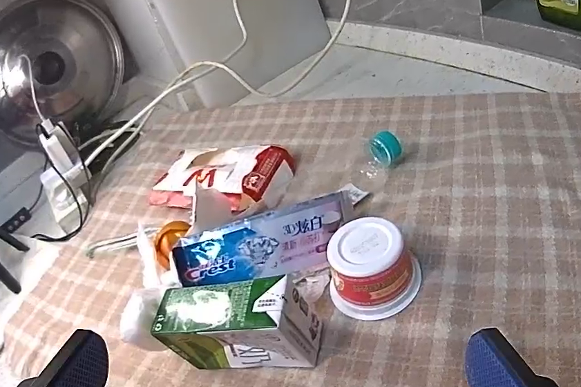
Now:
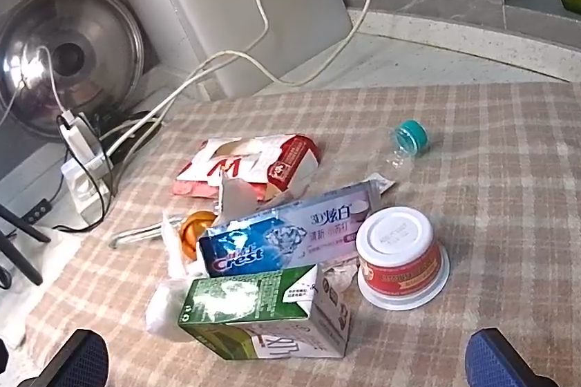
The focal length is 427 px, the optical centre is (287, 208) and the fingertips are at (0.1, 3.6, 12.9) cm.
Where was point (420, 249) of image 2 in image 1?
[391, 259]
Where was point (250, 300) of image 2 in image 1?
[221, 309]
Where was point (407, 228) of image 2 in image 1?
[377, 238]
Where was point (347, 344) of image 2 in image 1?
[318, 354]
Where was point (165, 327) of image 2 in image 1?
[138, 336]
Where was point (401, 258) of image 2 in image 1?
[372, 268]
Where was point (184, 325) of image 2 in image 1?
[157, 334]
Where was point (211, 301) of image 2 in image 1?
[184, 310]
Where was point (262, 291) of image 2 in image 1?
[232, 301]
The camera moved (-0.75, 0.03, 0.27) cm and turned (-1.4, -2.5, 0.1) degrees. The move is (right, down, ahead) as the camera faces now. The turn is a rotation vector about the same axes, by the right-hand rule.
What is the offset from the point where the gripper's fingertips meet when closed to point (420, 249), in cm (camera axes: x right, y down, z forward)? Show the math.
In image 1: (391, 259)
Lens distortion: too large to triangulate
Depth by eye ≈ 27.7 cm
Right of the camera ≈ 8.9 cm
Down from the camera ≈ 2.7 cm
Offset = (right, down, depth) - fingertips = (8.9, 2.7, 27.7) - (0.1, 3.6, 12.9) = (8.8, -0.9, 14.8) cm
Would the fingertips close on that exact spot? no
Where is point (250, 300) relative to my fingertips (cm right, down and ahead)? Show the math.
In image 1: (221, 309)
Lens distortion: too large to triangulate
Depth by eye ≈ 27.3 cm
Right of the camera = (x - centre x) * depth / focal length = (250 - 287) * 27.3 / 427 = -2.4 cm
Down from the camera = (y - centre y) * depth / focal length = (300 - 208) * 27.3 / 427 = 5.9 cm
Offset = (right, down, depth) - fingertips = (-2.4, 5.9, 27.3) - (0.1, 3.6, 12.9) = (-2.5, 2.3, 14.4) cm
Would the fingertips close on that exact spot? no
